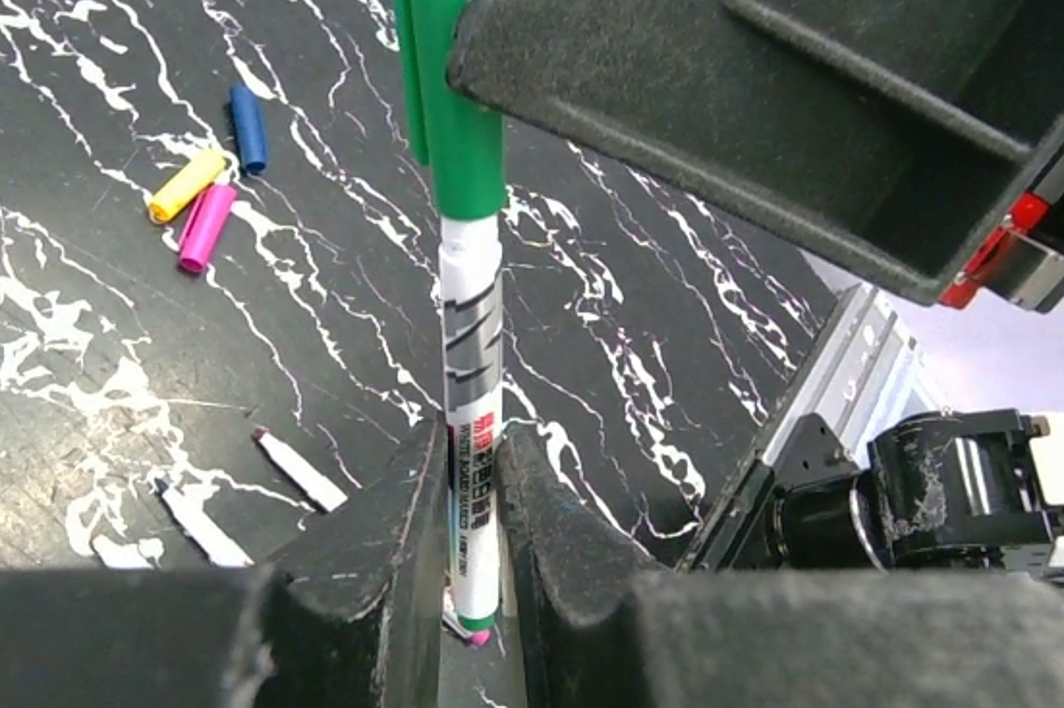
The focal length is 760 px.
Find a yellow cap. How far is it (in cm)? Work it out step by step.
Pixel: (209, 164)
Edge pixels: (150, 218), (219, 153)
Size in pixels = √((219 - 150)² + (218 - 153)²) = 95 px
Actual size ≈ 4.3 cm
Depth = focal length · actual size / size in pixels = 760 · 4.3 / 95 = 34.4 cm
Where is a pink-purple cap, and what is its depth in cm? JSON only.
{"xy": [213, 207], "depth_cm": 32.6}
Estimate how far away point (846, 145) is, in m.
0.11
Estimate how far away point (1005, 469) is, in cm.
35.8
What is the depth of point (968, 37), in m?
0.11
